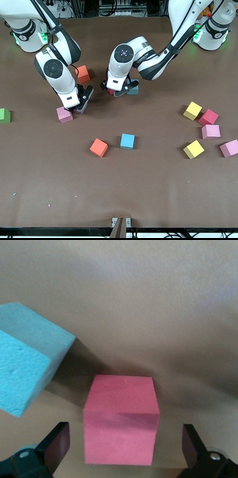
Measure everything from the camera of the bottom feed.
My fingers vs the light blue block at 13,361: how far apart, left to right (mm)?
72 to the left
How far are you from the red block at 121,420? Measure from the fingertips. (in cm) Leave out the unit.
2.2
